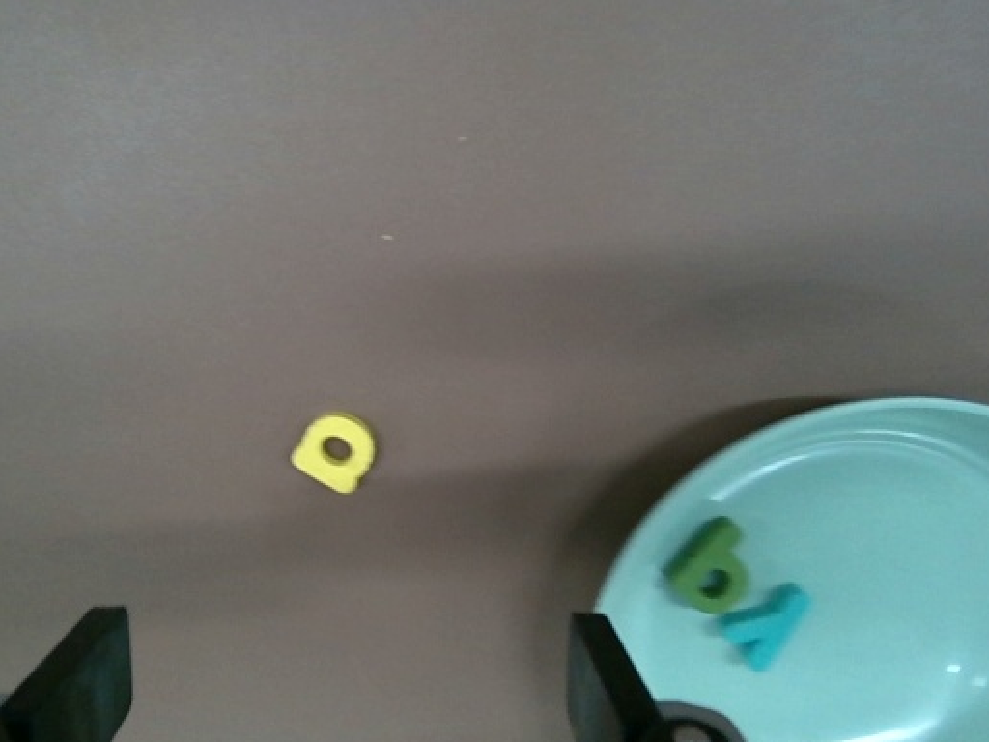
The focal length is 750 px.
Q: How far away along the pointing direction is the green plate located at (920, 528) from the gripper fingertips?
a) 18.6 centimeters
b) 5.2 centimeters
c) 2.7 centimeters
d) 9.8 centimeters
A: d
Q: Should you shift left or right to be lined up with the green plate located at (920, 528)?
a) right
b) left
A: a
